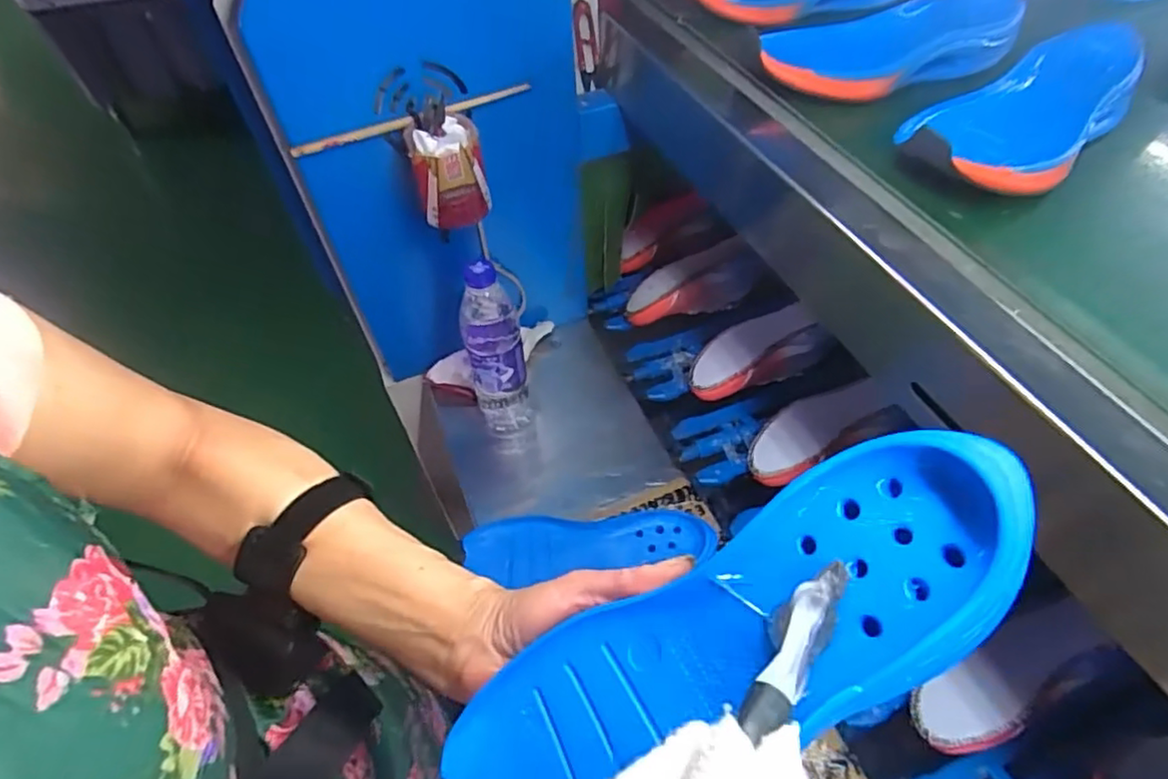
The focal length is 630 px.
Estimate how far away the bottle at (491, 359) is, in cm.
71.7
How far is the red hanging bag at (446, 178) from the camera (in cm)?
59.7
